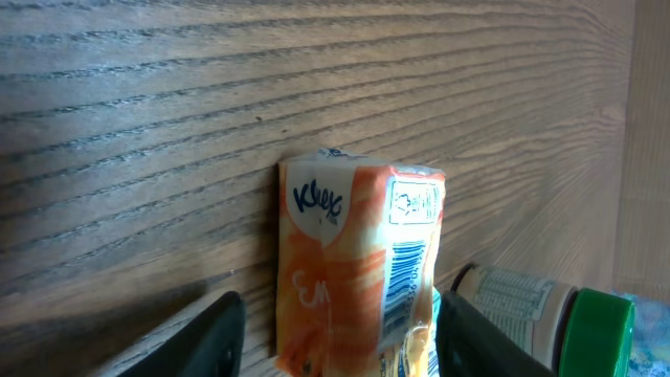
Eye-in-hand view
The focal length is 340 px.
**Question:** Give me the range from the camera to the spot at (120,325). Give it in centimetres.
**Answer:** 8.8 centimetres

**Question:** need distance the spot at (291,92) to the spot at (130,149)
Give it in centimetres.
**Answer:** 5.5 centimetres

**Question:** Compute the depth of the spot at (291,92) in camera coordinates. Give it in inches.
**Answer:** 4.7 inches

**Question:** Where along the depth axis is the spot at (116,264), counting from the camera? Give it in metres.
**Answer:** 0.087 metres

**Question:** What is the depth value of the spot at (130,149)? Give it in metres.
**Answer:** 0.086 metres

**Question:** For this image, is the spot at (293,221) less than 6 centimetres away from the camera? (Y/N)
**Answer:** N

